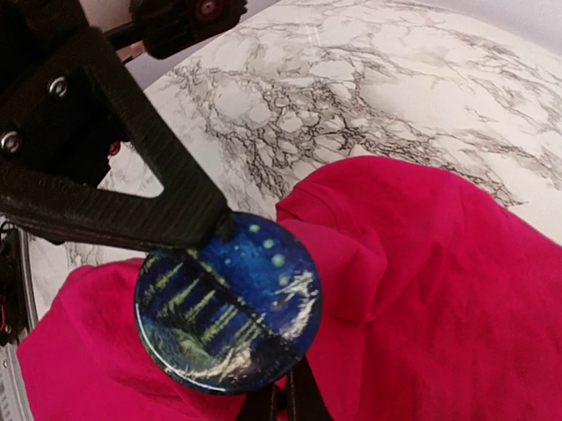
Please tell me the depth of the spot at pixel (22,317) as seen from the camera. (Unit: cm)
26.7 centimeters or so.
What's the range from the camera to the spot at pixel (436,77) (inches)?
The spot at pixel (436,77) sits about 10.8 inches away.
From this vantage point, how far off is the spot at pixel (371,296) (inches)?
About 6.4 inches.
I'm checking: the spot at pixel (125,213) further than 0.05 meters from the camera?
Yes
